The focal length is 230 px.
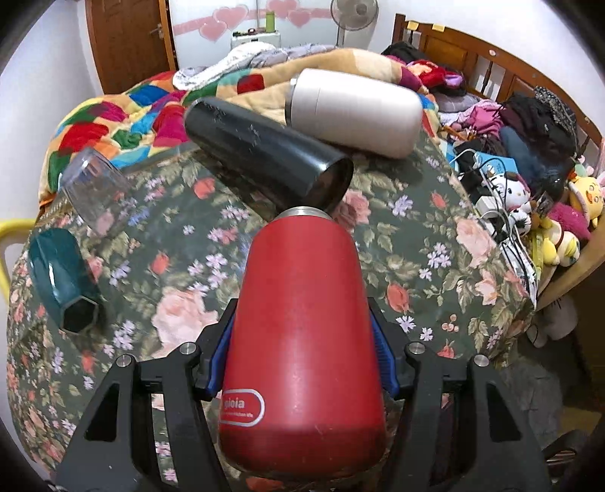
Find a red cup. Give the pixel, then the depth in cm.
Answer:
(303, 340), 6.9 cm

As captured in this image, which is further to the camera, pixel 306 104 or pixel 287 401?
pixel 306 104

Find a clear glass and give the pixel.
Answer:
(95,189)

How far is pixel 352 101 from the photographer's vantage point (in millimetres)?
190

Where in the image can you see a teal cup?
(62, 280)

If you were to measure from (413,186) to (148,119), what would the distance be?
0.738m

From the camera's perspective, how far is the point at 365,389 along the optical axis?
0.202 feet

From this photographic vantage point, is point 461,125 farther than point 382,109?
Yes

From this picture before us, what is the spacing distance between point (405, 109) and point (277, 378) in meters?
0.233

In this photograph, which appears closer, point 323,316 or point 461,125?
point 323,316

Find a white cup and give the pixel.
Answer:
(356,106)

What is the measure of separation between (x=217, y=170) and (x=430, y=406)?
25.2 cm

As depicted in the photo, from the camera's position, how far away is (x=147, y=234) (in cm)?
18.6

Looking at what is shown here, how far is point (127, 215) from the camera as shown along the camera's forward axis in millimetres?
199

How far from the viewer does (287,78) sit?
531 mm

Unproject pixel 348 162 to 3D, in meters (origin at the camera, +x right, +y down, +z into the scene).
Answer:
(0.034, -0.062, 0.167)

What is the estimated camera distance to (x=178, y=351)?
0.221 feet

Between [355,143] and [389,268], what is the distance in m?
0.136

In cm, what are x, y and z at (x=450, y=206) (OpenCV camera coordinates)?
(15.7, -4.0, 21.0)

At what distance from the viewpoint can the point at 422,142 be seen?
35.0 cm

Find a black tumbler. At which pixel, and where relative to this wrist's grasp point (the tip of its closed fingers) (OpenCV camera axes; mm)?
[265,155], offset (-28, -100, 31)

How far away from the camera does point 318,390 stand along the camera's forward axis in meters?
0.058
